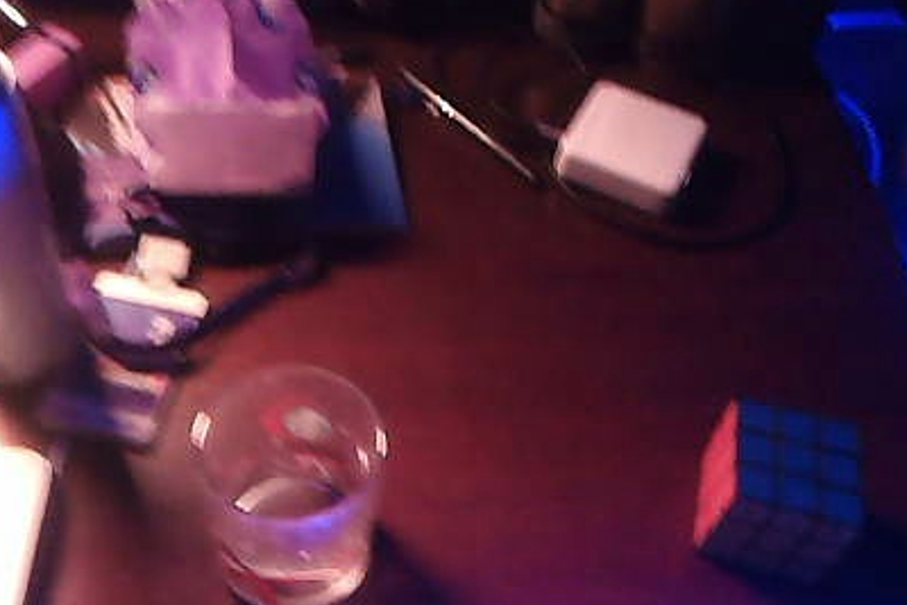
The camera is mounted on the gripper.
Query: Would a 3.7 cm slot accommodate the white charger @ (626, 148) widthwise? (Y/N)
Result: N
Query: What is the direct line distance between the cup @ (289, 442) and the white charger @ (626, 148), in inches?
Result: 12.3 in
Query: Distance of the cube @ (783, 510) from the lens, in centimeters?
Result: 46.2 cm
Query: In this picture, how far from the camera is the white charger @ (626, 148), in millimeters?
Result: 664 mm
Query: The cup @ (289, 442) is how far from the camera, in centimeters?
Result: 49.4 cm
